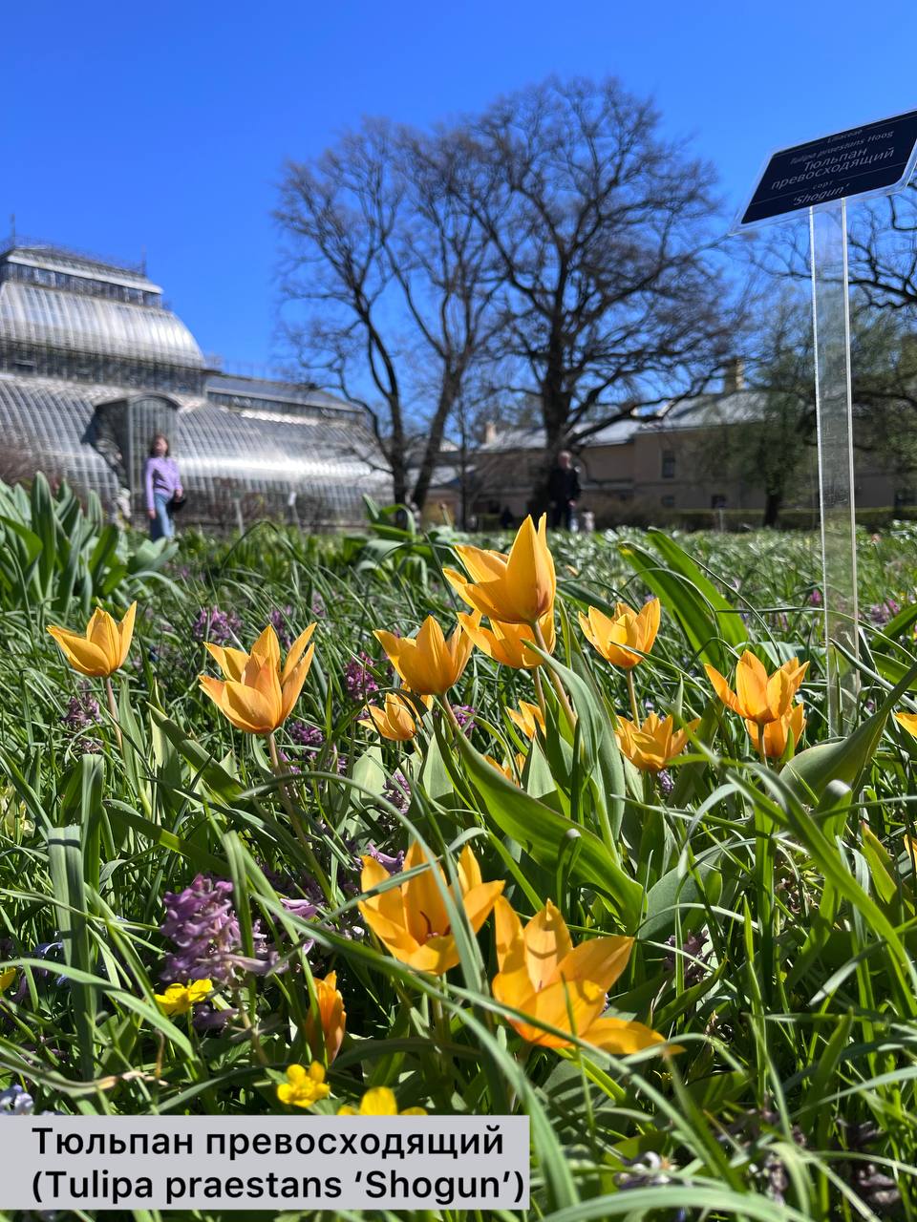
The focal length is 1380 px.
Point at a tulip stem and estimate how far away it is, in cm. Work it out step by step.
Location: (298, 824)
Edges: (267, 734), (330, 904)
Size in pixels = sqrt((330 - 267)^2 + (904 - 734)^2) = 181 px
Real size: about 7.9 cm
Depth = focal length * real size / size in pixels = 1380 * 7.9 / 181 = 60.2 cm
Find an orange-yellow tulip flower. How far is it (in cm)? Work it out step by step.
Location: (563, 981)
Edges: (494, 913), (638, 1051)
Size in pixels = sqrt((638 - 494)^2 + (1051 - 913)^2) = 199 px
Real size: about 7.0 cm
Depth = focal length * real size / size in pixels = 1380 * 7.0 / 199 = 48.5 cm
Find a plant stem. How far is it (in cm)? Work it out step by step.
Location: (555, 677)
Edges: (535, 621), (572, 727)
Size in pixels = sqrt((572 - 535)^2 + (727 - 621)^2) = 112 px
Real size: about 5.5 cm
Depth = focal length * real size / size in pixels = 1380 * 5.5 / 112 = 67.8 cm
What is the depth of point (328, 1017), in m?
0.543
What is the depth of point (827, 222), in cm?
87.6
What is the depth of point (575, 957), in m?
0.499
